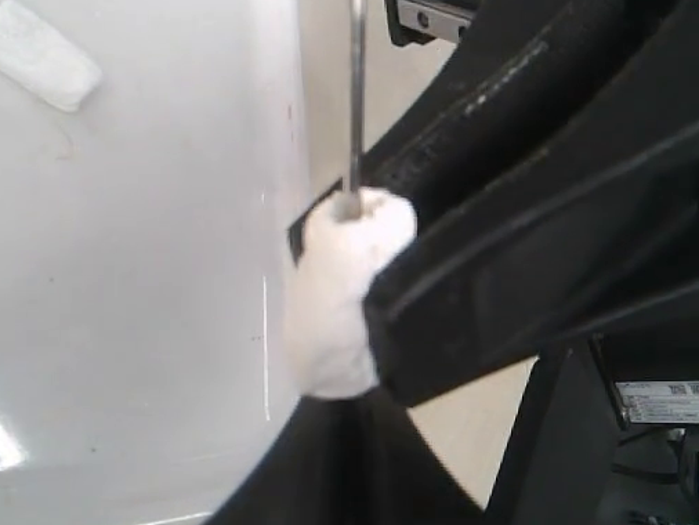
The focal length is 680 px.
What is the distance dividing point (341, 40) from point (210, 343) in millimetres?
168

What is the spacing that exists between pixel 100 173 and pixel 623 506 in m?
3.123

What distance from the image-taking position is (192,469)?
0.202 metres

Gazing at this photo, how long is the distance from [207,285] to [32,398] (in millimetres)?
66

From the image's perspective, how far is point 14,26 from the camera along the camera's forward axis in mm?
179

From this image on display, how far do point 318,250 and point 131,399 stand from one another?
117 millimetres

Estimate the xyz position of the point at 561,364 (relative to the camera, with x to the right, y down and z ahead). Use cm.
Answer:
(13.3, 6.4, 43.2)

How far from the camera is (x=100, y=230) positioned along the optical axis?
7.50 inches

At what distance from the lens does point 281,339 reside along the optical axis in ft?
0.795

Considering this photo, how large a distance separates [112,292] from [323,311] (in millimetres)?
114

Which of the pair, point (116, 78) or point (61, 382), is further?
point (116, 78)

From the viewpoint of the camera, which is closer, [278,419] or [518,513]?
[278,419]

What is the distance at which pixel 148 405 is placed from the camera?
0.639ft

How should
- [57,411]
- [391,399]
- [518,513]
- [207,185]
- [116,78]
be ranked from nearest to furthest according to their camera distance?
[391,399] → [57,411] → [116,78] → [207,185] → [518,513]

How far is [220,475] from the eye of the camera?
0.679ft

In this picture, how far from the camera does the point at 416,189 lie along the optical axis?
4.00 inches

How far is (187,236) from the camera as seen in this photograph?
0.707 ft

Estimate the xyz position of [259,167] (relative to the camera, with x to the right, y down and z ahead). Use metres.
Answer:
(-0.033, -0.035, 0.247)

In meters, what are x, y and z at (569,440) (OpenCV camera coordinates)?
(0.142, 0.114, 0.446)

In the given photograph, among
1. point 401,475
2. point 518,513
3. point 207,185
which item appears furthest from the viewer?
point 518,513

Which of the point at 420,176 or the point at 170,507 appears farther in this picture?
the point at 170,507

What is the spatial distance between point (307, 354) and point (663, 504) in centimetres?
362.7

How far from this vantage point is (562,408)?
43.7 cm
